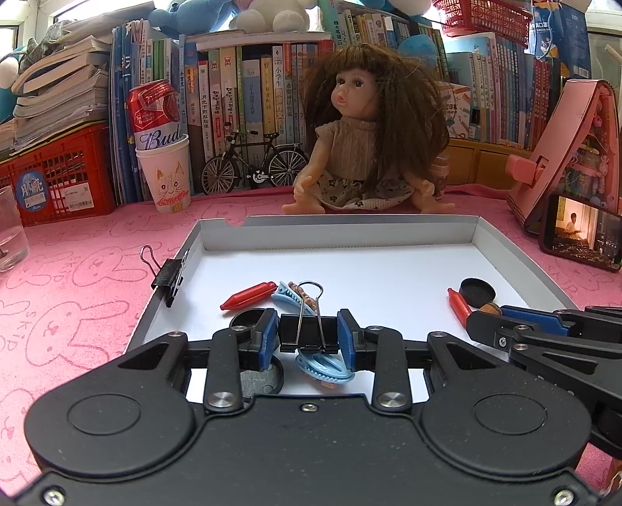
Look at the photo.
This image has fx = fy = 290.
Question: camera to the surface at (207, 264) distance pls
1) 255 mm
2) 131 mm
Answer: 1

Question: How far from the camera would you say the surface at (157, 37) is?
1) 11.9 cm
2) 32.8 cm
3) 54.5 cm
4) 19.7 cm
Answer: 2

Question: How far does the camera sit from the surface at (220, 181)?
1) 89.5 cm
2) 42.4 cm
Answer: 2

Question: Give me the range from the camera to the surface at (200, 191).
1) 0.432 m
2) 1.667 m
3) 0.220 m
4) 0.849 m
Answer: 1

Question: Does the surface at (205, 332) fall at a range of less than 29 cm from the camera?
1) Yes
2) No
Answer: 1

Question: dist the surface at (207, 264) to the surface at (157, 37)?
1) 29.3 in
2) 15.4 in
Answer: 2

